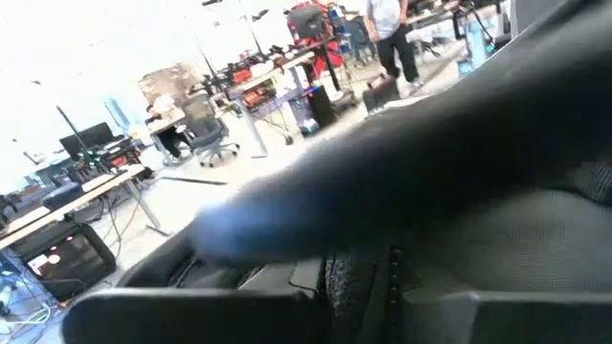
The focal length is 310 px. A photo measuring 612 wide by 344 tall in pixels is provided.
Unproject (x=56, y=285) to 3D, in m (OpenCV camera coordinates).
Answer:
(-2.095, 0.922, 2.550)

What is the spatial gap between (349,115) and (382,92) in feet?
2.596

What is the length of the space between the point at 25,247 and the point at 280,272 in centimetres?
333.3

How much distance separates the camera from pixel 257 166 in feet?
12.239

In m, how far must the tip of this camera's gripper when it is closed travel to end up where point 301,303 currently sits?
0.072

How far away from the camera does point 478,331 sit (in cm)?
4.0

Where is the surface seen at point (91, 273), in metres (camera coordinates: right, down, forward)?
(-1.916, 0.876, 2.704)

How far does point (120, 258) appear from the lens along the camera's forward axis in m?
2.931

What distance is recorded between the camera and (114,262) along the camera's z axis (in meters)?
2.817

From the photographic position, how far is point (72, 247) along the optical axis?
2606 millimetres

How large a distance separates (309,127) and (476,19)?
239.8 cm

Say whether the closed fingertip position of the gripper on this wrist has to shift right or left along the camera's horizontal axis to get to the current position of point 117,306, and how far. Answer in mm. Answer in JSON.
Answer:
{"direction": "left", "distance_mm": 31}

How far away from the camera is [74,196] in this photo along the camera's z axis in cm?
268.6

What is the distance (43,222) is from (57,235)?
0.533ft

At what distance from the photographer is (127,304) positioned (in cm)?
3.4

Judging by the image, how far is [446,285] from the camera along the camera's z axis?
6.0 centimetres

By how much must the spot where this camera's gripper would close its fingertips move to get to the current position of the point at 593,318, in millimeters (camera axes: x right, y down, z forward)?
(22, -3, -74)

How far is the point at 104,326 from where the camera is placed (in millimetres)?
35

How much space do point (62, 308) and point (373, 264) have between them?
3.416m

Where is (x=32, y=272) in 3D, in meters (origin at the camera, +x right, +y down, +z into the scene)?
(-2.196, 0.784, 2.443)
